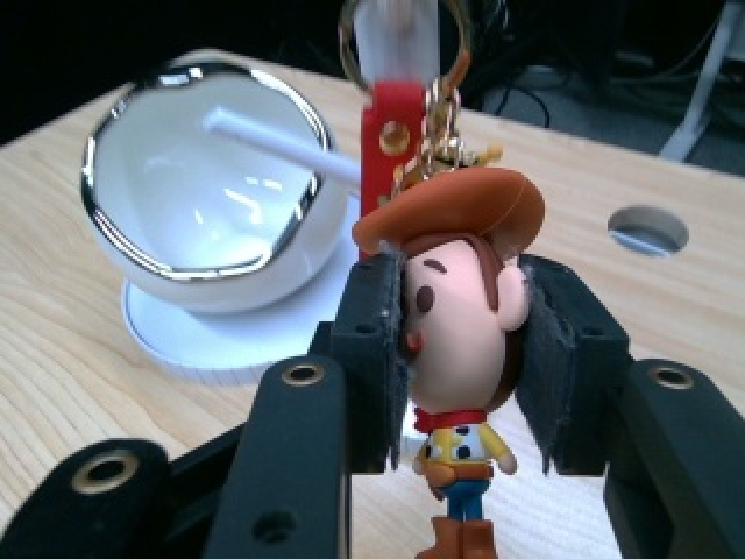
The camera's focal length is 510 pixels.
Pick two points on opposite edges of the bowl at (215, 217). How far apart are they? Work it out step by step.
True size ≈ 12.6 cm
Edge pixels: (179, 65), (246, 310)
Size in pixels = sqrt((246 - 179)^2 + (310 - 65)^2) = 254 px
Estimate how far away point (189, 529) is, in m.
0.06
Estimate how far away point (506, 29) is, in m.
1.70
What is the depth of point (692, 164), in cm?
142.8
